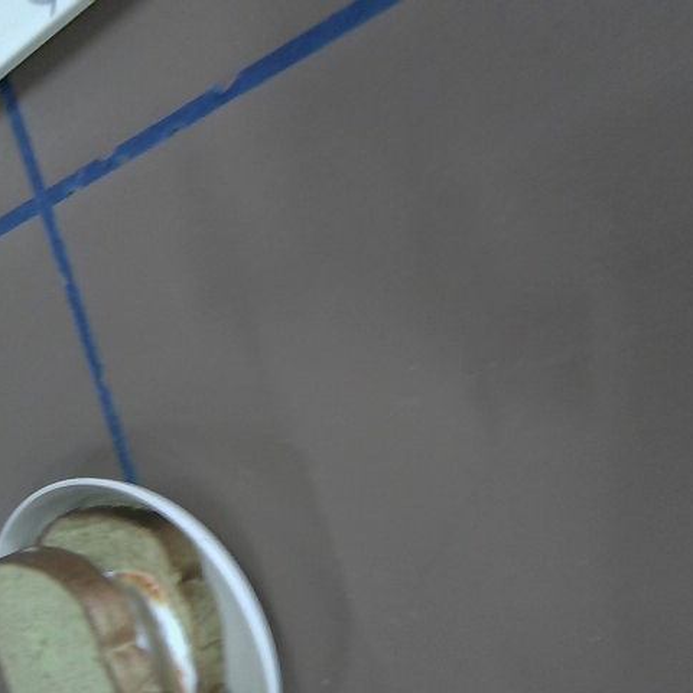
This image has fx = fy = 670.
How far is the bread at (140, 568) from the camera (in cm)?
36.0
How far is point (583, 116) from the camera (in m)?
0.25
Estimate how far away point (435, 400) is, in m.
0.29
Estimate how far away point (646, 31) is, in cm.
23.5
